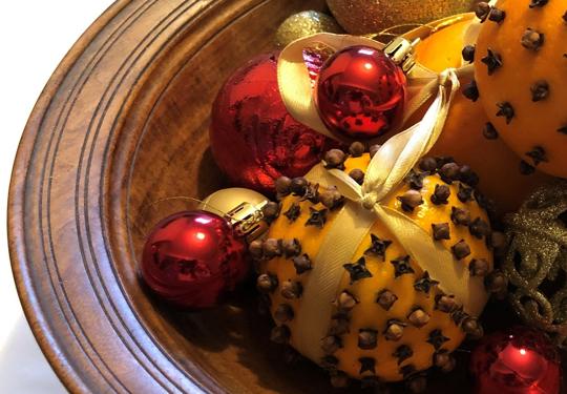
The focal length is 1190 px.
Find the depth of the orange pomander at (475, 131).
376 millimeters
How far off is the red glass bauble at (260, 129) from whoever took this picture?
390 millimeters
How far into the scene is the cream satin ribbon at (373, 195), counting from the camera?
347 millimeters
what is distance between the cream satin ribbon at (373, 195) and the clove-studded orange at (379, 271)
22 millimeters
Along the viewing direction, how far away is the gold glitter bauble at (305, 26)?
432 millimeters
